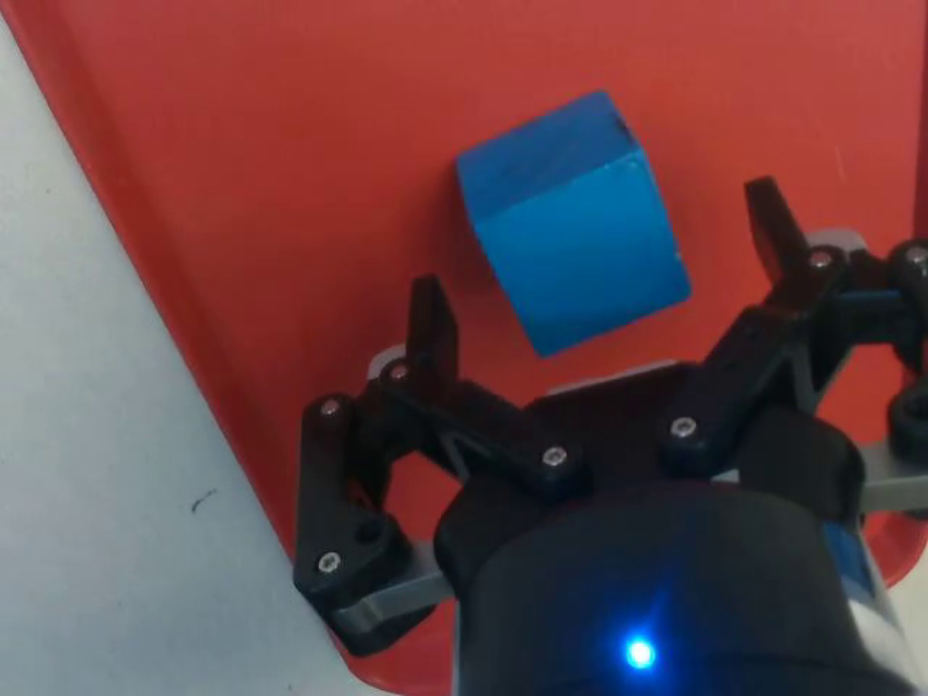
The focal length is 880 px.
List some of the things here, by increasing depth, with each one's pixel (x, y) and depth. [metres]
- blue cube: [566, 208], 0.229 m
- red tray: [276, 177], 0.270 m

